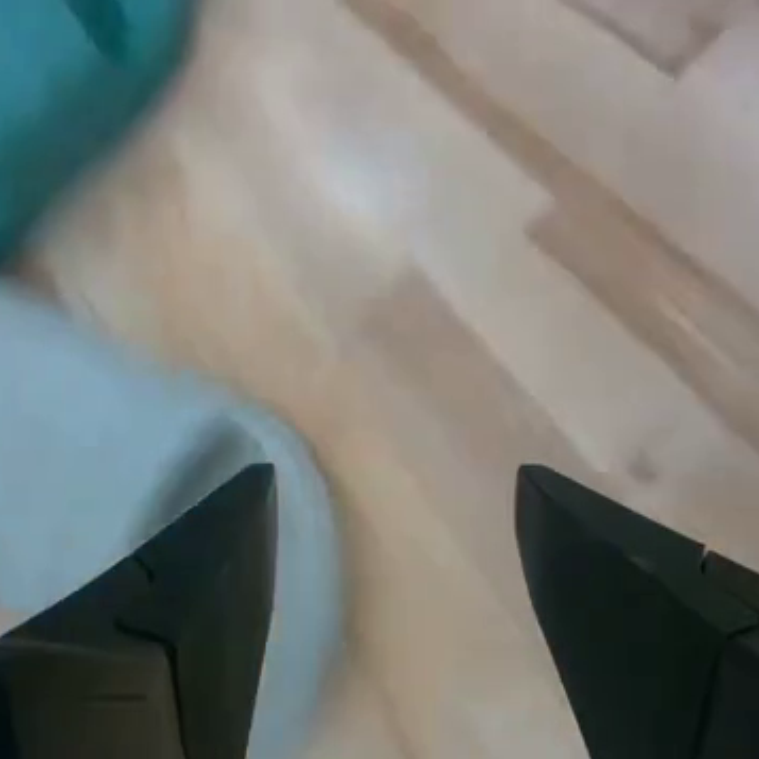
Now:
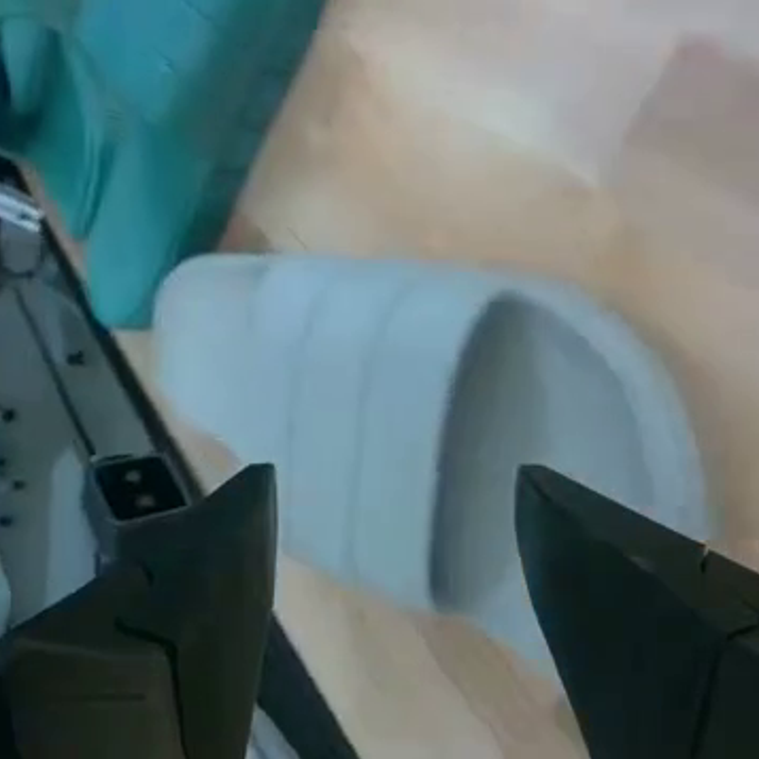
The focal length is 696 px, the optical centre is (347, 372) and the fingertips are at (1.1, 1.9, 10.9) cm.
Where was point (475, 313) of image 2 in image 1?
[198, 431]
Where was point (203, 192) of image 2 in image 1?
[0, 222]
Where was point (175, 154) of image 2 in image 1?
out of view
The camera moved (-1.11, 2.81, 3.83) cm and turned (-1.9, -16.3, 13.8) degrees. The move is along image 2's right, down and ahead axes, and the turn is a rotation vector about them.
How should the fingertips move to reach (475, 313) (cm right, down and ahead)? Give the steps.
Match in image 1: (198, 431)
Lens distortion: small
Corrected for the turn = (198, 431) rotated by (1.9, 16.3, -13.8) degrees = (412, 417)
Shift in y = 417 − 313 = 104 px
Pixels from centre = 417 − 372 = 45 px
Depth = (focal length × move down − pixels from centre × move ahead) / shift = (696 × 2.81 − 45 × 3.83) / 104 = (1955.76 − 172.35) / 104 = 1783.41 / 104 = 17.1 cm
Right of the camera = (x − centre x) × depth / focal length = (475 − 347) × 17.1 / 696 = 3.1 cm
Down from the camera = (y − centre y) × depth / focal length = (313 − 372) × 17.1 / 696 = -1.4 cm
From the fingertips = (right, down, depth) − fingertips = (3.1, -1.4, 17.1) − (1.1, 1.9, 10.9) = (2.0, -3.3, 6.2) cm
Between the fingers? no
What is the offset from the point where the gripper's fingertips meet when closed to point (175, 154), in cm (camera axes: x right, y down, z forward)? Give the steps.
Match in image 1: out of view, so can't triangulate
Depth by eye ≈ 33.0 cm
Right of the camera = (x − centre x) × depth / focal length = (175 − 347) × 33.0 / 696 = -8.2 cm
Down from the camera = (y − centre y) × depth / focal length = (154 − 372) × 33.0 / 696 = -10.3 cm
From the fingertips = (right, down, depth) − fingertips = (-8.2, -10.3, 33.0) − (1.1, 1.9, 10.9) = (-9.3, -12.2, 22.1) cm
Between the fingers? no
